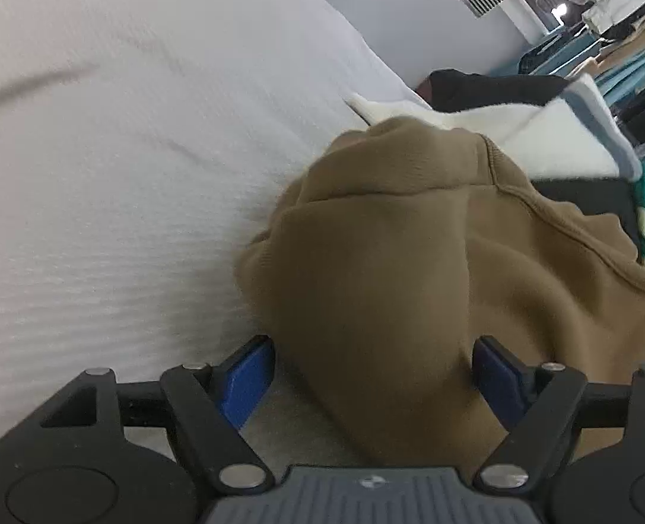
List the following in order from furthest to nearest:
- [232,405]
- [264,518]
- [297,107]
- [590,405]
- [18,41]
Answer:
1. [297,107]
2. [18,41]
3. [232,405]
4. [590,405]
5. [264,518]

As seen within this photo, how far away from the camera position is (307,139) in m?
0.389

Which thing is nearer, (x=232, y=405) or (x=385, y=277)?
(x=232, y=405)

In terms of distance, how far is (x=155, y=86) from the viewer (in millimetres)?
286

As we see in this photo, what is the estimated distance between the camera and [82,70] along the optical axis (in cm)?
24.1

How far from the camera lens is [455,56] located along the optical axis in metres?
2.234

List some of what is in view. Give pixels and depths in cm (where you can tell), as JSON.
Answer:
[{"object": "brown hoodie", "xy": [435, 272]}, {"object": "white garment", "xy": [542, 135], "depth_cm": 43.3}, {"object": "white bedspread", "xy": [79, 135], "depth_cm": 22.0}]

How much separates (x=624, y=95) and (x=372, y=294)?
2024 millimetres

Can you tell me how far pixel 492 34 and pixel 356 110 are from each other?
2156 millimetres

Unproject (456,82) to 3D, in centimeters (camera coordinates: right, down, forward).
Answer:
(19.5, -26.8, 60.6)

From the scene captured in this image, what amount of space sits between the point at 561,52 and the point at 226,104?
1.646 m

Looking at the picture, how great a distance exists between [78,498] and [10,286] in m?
0.142

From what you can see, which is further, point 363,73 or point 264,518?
point 363,73

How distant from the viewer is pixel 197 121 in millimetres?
299

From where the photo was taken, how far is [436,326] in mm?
142

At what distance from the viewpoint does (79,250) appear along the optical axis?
18.9cm

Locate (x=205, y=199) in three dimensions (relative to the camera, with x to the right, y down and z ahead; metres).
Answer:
(-0.072, -0.038, 0.265)

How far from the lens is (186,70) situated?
1.050 ft
